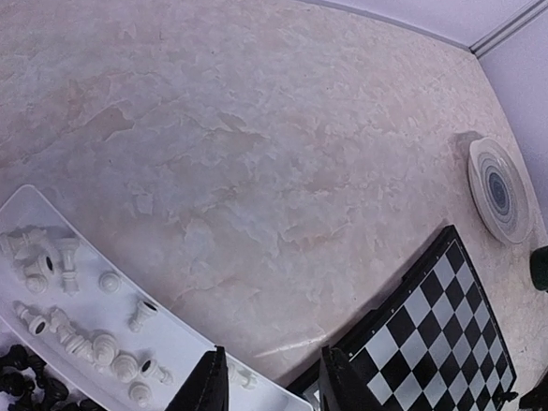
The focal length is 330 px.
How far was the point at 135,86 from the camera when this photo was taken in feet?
0.887

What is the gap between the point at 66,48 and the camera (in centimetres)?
25.0

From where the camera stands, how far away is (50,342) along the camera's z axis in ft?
0.596

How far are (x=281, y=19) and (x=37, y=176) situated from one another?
0.333 m

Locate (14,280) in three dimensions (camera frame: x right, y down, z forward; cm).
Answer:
(-18.7, 5.5, 18.4)

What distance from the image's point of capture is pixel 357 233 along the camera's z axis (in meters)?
0.324

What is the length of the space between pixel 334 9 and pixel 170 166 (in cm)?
36.1

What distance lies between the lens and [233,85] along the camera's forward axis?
31.4 cm

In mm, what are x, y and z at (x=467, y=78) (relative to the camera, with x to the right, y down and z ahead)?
(403, -262, 570)

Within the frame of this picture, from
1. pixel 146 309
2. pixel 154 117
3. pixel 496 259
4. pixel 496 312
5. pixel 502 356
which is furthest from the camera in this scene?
pixel 496 259

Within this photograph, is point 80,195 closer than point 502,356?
Yes

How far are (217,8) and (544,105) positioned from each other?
0.736 meters

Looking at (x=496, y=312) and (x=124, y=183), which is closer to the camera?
(x=124, y=183)

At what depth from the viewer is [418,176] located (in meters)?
0.391

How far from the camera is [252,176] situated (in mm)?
294

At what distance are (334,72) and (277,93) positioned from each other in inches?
3.87

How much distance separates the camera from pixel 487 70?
0.685m

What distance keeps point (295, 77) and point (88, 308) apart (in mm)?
307

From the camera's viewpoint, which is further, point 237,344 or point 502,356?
point 502,356

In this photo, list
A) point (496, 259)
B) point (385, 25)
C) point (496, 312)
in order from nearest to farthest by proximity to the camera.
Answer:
point (496, 312)
point (496, 259)
point (385, 25)

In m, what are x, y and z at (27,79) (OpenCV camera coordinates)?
(-0.223, -0.114, 0.227)

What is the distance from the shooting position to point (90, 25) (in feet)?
0.874

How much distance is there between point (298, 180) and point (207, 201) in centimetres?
9.2
